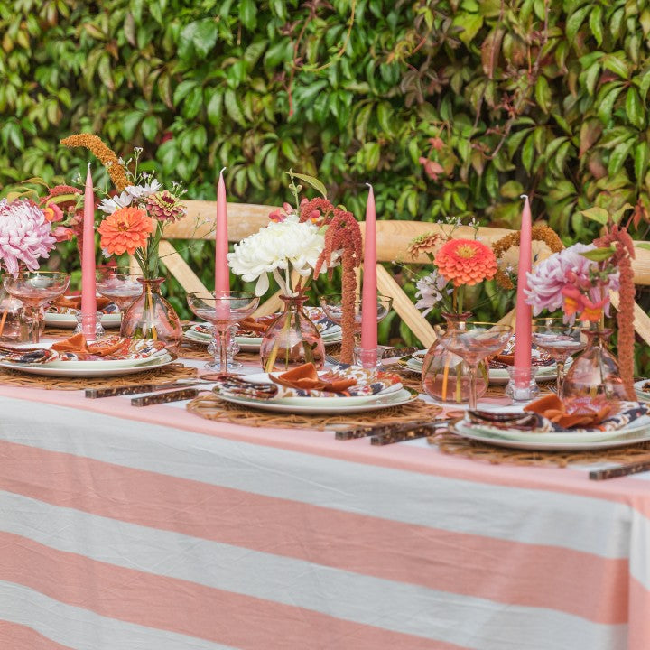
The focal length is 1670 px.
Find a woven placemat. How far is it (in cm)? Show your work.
Pixel: (304, 421)
Edges: (187, 408), (438, 413)
Apparent span = √((438 - 187)² + (413 - 408)²) = 251 px
Physical span ≈ 33.5 cm
Distance from the camera = focal length × physical span / apparent span = 1670 × 33.5 / 251 = 222.9 cm
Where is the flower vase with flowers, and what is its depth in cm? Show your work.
Pixel: (137, 236)
Edges: (96, 135), (168, 345)
Apparent span = √((168 - 96)² + (345 - 135)²) = 222 px
Physical span ≈ 35.7 cm
Distance from the camera = focal length × physical span / apparent span = 1670 × 35.7 / 222 = 268.6 cm
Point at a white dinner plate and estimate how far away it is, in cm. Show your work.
Pixel: (329, 408)
Edges: (215, 394), (417, 397)
Apparent span = √((417 - 215)² + (397 - 394)²) = 202 px
Physical span ≈ 27.1 cm
Distance from the camera = focal length × physical span / apparent span = 1670 × 27.1 / 202 = 224.0 cm
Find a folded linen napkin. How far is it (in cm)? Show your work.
Pixel: (329, 380)
Edges: (214, 389), (398, 380)
Apparent span = √((398 - 214)² + (389 - 380)²) = 184 px
Physical span ≈ 25.3 cm
Distance from the camera = focal length × physical span / apparent span = 1670 × 25.3 / 184 = 229.6 cm
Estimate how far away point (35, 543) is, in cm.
230.0
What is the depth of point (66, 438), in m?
2.26
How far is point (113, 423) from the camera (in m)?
2.23
